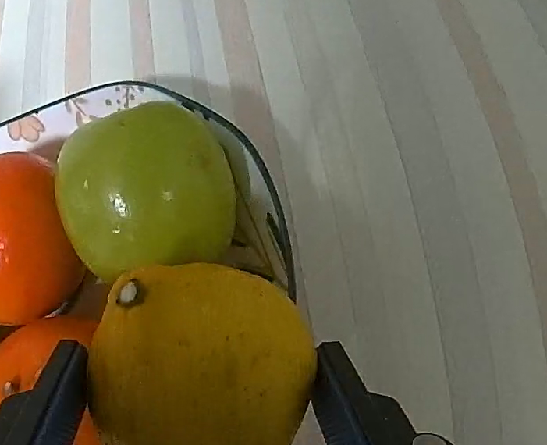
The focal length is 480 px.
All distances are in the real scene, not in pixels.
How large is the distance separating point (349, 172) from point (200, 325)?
104mm

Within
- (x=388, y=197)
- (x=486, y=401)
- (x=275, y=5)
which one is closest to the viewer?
(x=486, y=401)

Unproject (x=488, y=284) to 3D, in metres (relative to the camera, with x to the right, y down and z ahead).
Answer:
(0.077, 0.021, 0.159)

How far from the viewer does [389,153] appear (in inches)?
6.97

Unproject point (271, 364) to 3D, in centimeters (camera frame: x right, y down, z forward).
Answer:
(0.0, 2.8, 9.2)

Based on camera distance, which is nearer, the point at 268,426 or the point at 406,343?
the point at 268,426

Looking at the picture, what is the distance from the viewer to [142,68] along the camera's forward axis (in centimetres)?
21.0

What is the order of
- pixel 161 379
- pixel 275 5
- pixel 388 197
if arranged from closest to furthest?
1. pixel 161 379
2. pixel 388 197
3. pixel 275 5

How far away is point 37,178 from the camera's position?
0.490ft

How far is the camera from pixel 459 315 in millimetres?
159

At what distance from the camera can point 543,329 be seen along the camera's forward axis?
151mm

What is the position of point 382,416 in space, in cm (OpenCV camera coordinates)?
(2.1, 3.5, 8.3)

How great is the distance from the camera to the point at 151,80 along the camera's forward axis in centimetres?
20.7

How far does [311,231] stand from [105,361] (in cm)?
10.1

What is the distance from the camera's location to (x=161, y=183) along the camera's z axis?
12.6cm

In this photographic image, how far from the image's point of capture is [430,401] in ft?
0.504

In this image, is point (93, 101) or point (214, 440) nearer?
point (214, 440)

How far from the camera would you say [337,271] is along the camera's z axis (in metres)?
0.171

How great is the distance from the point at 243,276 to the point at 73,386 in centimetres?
4.4

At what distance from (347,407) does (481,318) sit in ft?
0.305

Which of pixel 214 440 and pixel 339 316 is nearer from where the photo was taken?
pixel 214 440

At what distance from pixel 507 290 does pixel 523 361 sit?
2.6 cm
